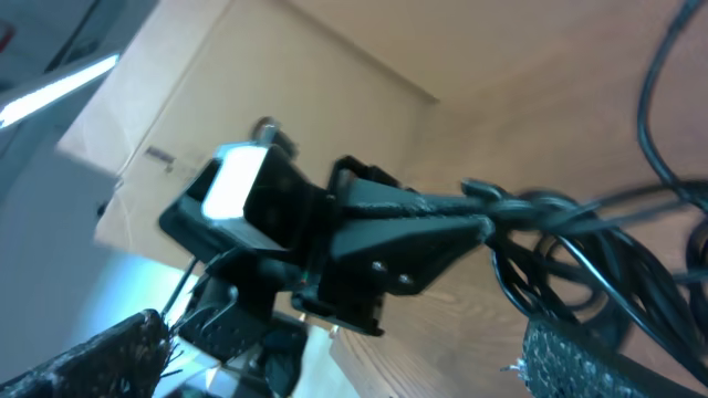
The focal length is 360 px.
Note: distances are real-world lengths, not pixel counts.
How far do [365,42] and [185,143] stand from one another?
549mm

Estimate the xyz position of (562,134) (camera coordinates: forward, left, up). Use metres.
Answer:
(0.566, -0.336, 0.099)

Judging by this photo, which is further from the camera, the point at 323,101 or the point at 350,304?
the point at 323,101

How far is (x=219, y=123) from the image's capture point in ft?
3.127

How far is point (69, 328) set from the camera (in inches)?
107.19

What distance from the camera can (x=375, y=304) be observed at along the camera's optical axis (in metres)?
0.217

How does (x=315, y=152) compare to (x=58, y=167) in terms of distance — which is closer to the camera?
(x=315, y=152)

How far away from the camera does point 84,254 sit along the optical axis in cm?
277.2

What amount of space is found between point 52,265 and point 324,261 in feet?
11.255

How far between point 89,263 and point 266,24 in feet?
8.948

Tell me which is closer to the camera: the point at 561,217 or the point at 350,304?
the point at 561,217

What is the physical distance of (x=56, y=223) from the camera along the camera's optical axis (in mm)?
2737

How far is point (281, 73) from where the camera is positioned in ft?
3.325

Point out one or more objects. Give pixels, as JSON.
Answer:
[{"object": "cables", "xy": [575, 239]}]

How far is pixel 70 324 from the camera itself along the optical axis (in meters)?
2.726

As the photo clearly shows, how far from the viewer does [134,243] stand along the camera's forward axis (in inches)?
32.66

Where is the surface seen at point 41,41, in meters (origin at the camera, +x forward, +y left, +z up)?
(2.733, 2.375, 1.194)

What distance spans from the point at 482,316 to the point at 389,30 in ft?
2.290
